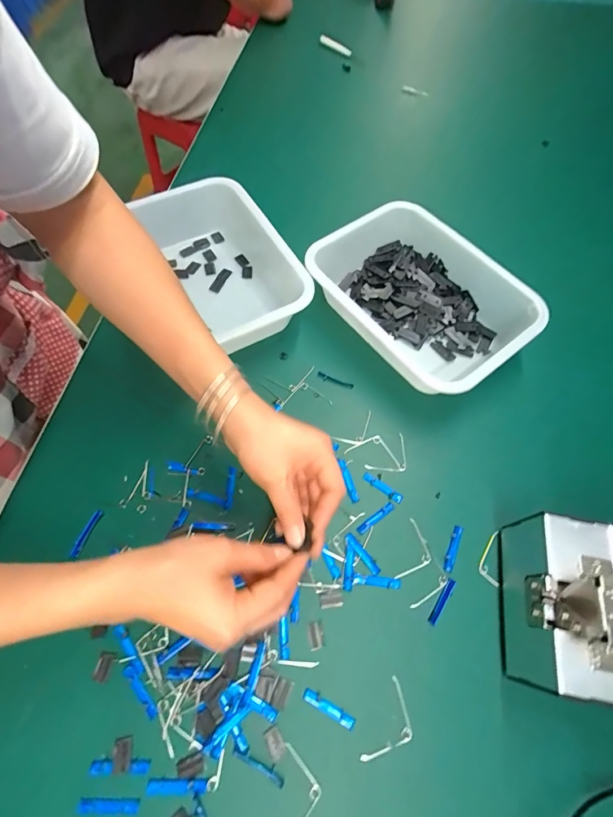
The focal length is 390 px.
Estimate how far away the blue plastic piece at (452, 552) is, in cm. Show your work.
Edges: (458, 526), (446, 573)
Actual size ≈ 4.6 cm
Size in pixels = sqrt((458 - 446)^2 + (573 - 526)^2) = 49 px
Distance from the camera = focal length * actual size / size in pixels = 390 * 4.6 / 49 = 36.6 cm
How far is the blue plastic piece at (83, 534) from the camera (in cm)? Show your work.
Edges: (99, 510), (70, 559)
Actual size ≈ 5.4 cm
Size in pixels = sqrt((99 - 70)^2 + (559 - 510)^2) = 57 px
Distance from the camera = focal length * actual size / size in pixels = 390 * 5.4 / 57 = 36.9 cm
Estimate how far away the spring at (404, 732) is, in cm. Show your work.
Edges: (397, 677), (362, 763)
Actual size ≈ 7.4 cm
Size in pixels = sqrt((397 - 362)^2 + (763 - 677)^2) = 93 px
Distance from the camera = focal length * actual size / size in pixels = 390 * 7.4 / 93 = 31.0 cm
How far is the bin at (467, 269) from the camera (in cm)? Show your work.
Edges: (352, 221), (498, 368)
Actual size ≈ 24.7 cm
Size in pixels = sqrt((498 - 352)^2 + (368 - 221)^2) = 207 px
Distance from the camera = focal length * actual size / size in pixels = 390 * 24.7 / 207 = 46.5 cm
